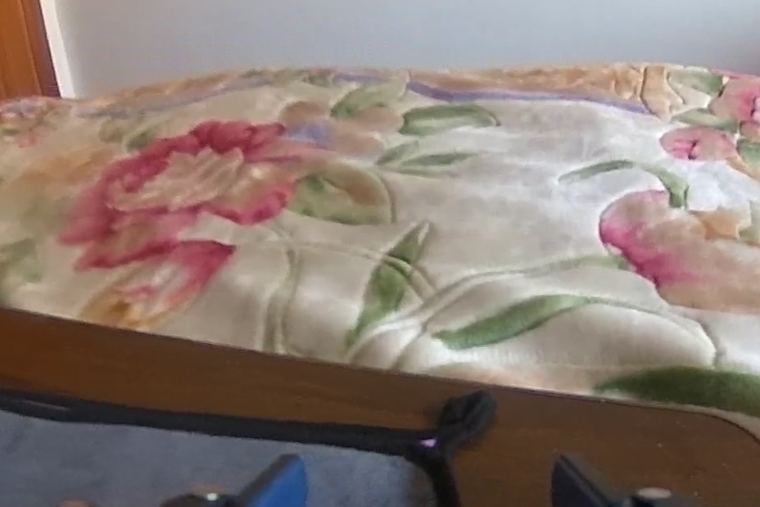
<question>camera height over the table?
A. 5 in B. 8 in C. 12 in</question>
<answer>B</answer>
